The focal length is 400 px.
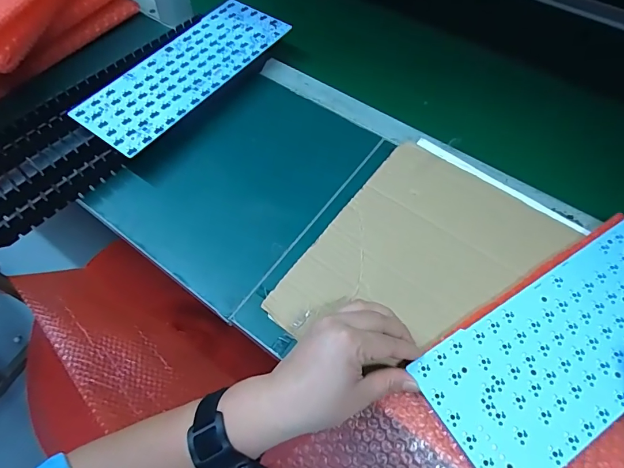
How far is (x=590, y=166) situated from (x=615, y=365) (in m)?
0.54

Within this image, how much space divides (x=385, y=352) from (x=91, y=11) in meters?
0.64

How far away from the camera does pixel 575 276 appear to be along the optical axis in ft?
1.37

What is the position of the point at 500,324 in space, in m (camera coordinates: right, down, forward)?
(0.176, 0.084, 0.390)

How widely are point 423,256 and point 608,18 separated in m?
0.61

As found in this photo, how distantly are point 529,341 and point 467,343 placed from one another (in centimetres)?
5.7

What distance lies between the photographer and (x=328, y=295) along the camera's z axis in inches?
16.19

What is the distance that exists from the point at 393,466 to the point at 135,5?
0.74 meters

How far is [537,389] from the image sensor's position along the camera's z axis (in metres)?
0.36

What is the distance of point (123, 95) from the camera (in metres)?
0.51

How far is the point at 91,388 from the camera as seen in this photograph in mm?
652

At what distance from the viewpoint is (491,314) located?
0.40 m

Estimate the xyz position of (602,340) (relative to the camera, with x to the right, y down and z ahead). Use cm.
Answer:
(26.6, 9.7, 38.7)

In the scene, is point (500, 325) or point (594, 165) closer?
point (500, 325)

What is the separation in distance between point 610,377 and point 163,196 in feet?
1.59

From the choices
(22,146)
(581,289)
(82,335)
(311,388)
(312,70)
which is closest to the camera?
(311,388)

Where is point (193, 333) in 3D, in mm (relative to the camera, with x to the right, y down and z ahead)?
(-270, 224, 914)

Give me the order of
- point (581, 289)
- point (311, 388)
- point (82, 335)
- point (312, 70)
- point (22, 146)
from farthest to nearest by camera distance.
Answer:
1. point (82, 335)
2. point (312, 70)
3. point (22, 146)
4. point (581, 289)
5. point (311, 388)

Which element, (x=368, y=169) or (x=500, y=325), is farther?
(x=368, y=169)

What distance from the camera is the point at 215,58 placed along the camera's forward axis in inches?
21.48

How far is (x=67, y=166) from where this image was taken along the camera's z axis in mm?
471

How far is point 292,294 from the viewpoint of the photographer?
41.3 centimetres

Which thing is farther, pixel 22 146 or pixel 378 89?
pixel 378 89
